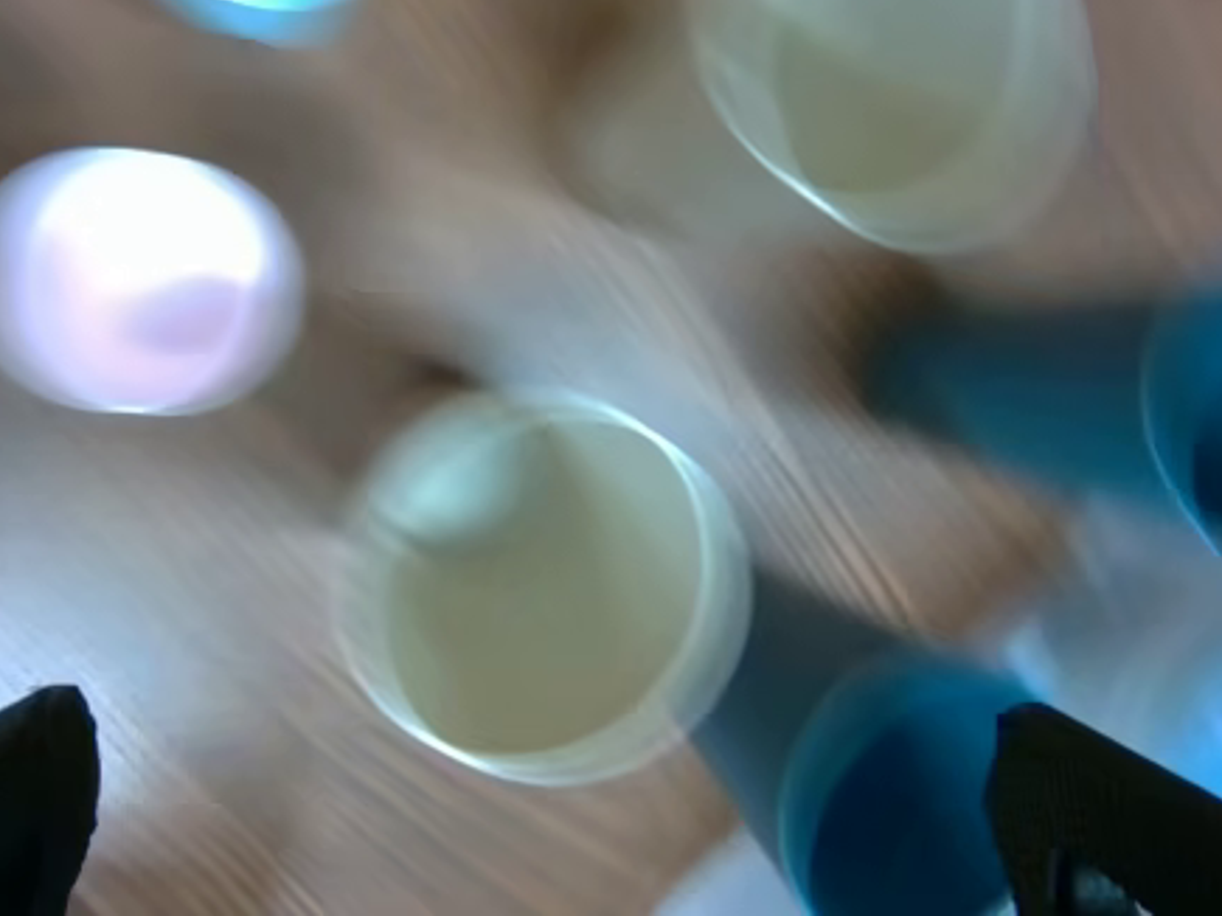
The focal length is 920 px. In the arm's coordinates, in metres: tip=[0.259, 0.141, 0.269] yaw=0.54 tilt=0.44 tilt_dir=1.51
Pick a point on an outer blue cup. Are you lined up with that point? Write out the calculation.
Outer blue cup: pixel (1144, 372)
Going straight down, the gripper lands at: (370, 429)
Error right in the image ≈ 0.210 m
Error up in the image ≈ 0.030 m
Image right, in the arm's axes = (cos(yaw), sin(yaw)) = (cos(0.54), sin(0.54)) = (0.858, 0.514)
Image up, in the arm's axes = (-sin(yaw), cos(yaw)) = (-0.514, 0.858)
Move = error right × image right + error up × image up = 0.210 × (0.858, 0.514) + 0.030 × (-0.514, 0.858) = (0.165, 0.134) m
New position = tip + move = (0.259, 0.141) + (0.165, 0.134) = (0.424, 0.275) m
Length of the move = √(0.165² + 0.134²) = 0.213 m
Lined up (within 0.02 m)? 0.213 ≥ 0.02, so no
